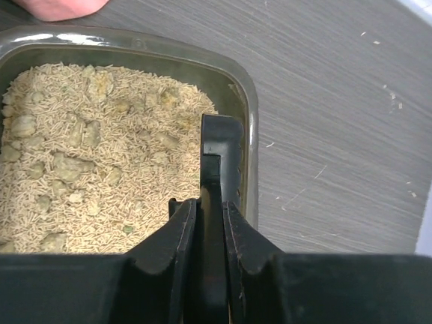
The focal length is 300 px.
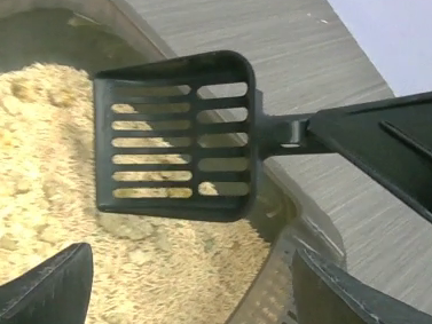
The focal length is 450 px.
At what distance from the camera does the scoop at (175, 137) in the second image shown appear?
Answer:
About 28cm.
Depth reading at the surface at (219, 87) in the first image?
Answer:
About 33cm.
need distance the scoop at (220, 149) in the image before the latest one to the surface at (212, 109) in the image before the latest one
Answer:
About 19cm.
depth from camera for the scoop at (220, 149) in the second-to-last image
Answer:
About 18cm.
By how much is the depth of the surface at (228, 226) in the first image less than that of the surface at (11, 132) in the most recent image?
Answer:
24cm.
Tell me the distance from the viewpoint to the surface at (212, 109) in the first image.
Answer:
About 36cm.
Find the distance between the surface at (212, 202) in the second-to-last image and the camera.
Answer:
About 13cm.
